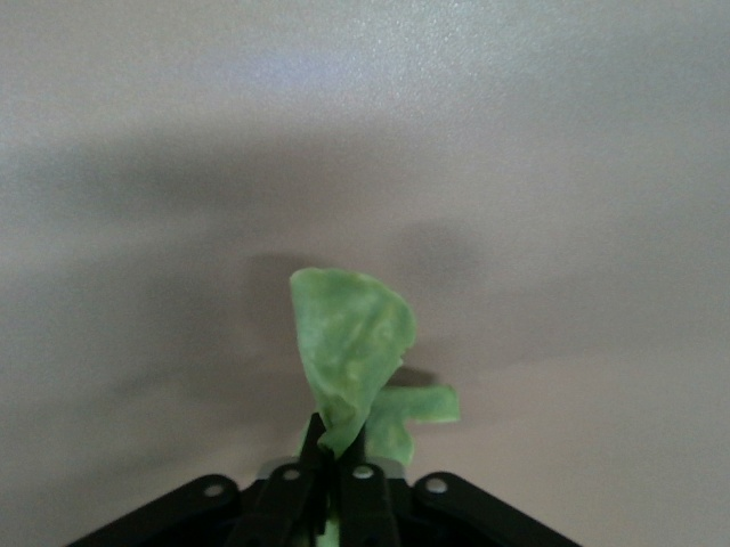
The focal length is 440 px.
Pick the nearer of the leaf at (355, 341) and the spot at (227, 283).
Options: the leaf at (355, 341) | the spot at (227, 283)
the leaf at (355, 341)

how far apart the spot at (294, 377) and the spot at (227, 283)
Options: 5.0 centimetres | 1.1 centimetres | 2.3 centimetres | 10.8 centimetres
5.0 centimetres

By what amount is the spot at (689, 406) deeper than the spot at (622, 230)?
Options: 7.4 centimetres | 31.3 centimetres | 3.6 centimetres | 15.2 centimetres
3.6 centimetres

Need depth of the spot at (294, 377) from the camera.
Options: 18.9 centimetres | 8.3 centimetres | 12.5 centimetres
18.9 centimetres

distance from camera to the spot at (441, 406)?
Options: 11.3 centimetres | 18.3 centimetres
18.3 centimetres

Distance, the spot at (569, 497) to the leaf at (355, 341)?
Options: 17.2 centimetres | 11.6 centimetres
17.2 centimetres

